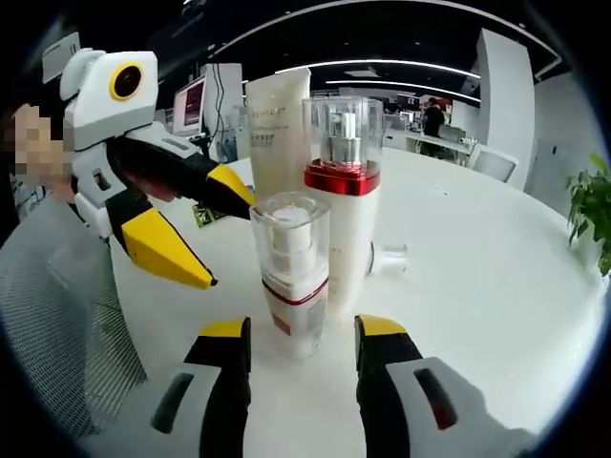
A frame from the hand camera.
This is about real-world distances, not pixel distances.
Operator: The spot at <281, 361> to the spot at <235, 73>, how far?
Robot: about 214.8 inches
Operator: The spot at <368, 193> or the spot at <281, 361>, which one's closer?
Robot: the spot at <368, 193>
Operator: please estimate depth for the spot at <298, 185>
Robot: about 5.0 inches
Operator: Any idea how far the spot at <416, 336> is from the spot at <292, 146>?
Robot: about 7.2 inches
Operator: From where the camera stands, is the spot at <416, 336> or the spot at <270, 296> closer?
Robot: the spot at <270, 296>
